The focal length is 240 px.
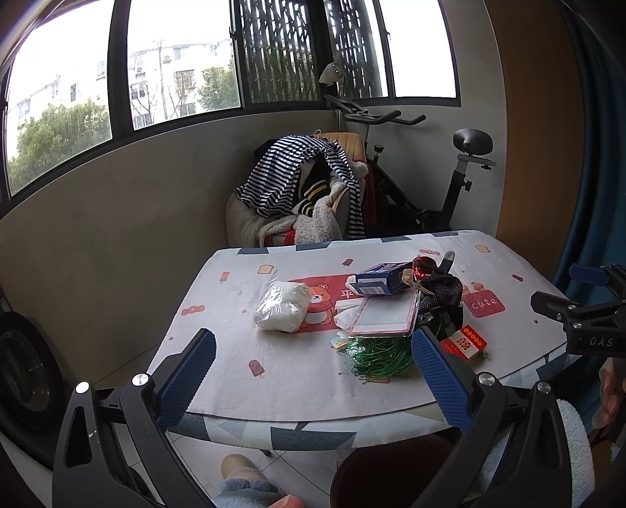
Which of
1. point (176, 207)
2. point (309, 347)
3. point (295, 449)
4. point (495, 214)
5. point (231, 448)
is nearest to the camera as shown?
point (295, 449)

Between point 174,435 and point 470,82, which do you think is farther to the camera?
point 470,82

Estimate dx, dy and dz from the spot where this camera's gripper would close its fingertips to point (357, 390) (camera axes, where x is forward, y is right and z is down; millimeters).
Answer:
(188, 68, 160)

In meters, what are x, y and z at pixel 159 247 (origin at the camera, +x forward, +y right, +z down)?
(0.951, -0.698, -0.056)

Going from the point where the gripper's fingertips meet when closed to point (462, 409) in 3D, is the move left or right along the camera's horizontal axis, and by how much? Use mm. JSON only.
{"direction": "right", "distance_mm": 53}

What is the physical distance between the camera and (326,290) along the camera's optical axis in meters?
0.54

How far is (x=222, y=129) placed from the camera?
1003 mm

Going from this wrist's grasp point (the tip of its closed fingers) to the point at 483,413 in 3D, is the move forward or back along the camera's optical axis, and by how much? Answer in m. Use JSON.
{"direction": "back", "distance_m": 0.083}

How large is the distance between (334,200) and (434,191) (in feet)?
2.63

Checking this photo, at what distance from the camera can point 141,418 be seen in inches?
1.83

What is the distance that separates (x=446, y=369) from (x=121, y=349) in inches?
53.84

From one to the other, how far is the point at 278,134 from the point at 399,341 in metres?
1.28

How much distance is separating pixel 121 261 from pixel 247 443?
0.97 metres

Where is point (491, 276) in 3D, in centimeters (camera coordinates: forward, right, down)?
(48.6, 45.7, 4.1)

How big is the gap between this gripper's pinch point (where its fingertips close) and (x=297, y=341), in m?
0.31

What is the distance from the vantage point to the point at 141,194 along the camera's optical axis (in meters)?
0.82

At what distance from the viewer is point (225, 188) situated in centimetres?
111.2

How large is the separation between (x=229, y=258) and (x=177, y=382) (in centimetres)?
67.6

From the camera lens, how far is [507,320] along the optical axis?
0.36m

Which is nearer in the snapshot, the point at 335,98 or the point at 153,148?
the point at 153,148

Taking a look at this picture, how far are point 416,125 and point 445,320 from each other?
126.8cm

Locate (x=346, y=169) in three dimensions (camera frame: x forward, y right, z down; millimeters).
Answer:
(944, 145, -378)

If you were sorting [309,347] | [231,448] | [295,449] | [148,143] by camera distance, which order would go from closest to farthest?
1. [295,449]
2. [309,347]
3. [231,448]
4. [148,143]

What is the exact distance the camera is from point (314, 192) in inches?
36.12

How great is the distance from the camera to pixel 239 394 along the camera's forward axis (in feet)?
1.07

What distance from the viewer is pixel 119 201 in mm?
755
